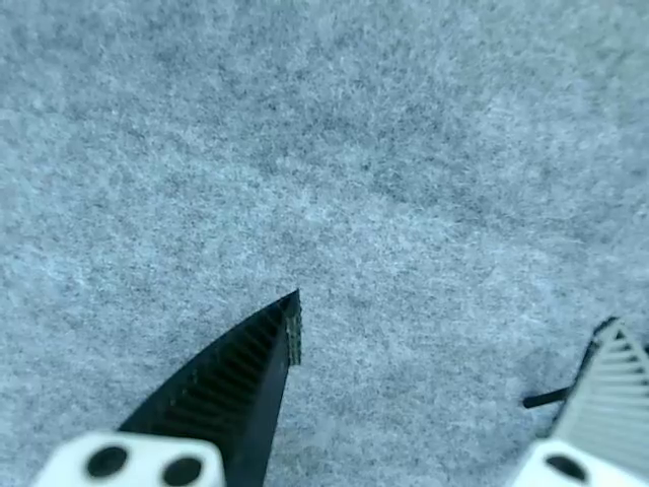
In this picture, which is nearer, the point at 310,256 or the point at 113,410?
the point at 310,256

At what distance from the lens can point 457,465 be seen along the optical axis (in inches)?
6.31

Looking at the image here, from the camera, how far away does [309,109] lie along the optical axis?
0.121 meters

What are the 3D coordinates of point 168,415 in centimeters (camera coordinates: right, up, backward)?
(-2.8, -3.1, -8.4)

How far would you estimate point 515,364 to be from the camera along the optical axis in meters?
0.145

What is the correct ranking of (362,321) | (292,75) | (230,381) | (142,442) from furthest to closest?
(362,321), (292,75), (230,381), (142,442)

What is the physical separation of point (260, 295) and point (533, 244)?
0.082 m

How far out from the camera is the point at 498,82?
116 millimetres

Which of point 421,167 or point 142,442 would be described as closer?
point 142,442

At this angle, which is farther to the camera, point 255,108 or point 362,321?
point 362,321

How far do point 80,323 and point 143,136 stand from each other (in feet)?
0.218

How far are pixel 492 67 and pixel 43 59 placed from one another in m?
0.116

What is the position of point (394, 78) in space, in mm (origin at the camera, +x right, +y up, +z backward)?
(18, 42, -117)

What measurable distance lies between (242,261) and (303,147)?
3.9cm

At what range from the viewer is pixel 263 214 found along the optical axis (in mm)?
132

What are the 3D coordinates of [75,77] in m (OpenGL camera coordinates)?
(-0.066, 0.044, -0.122)

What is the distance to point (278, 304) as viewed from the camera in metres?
0.122

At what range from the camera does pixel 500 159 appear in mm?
123

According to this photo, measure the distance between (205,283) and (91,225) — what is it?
0.037 metres

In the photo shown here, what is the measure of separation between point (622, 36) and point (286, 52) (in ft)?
0.269

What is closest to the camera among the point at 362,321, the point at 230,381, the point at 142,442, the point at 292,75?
the point at 142,442

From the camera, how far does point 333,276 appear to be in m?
0.138

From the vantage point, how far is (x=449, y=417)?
15.3 centimetres
